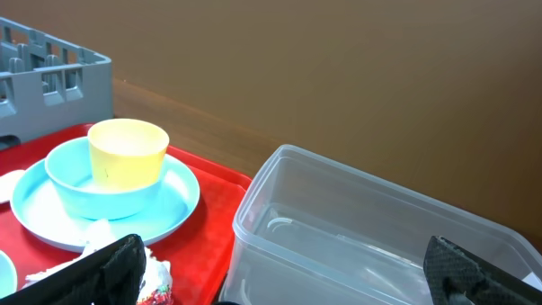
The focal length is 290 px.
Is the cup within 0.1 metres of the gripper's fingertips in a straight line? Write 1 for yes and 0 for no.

0

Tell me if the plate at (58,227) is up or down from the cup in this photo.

down

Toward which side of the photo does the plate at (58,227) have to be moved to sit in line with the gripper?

right

